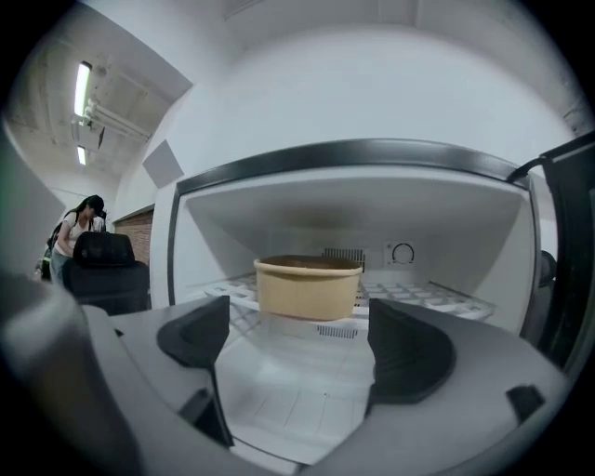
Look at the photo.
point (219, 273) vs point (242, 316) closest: Point (219, 273)
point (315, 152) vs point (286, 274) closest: Point (315, 152)
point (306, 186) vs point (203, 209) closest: Point (306, 186)
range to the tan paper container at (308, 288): 4.4 inches
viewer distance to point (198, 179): 5.2 inches
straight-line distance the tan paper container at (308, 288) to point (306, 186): 3.2 inches
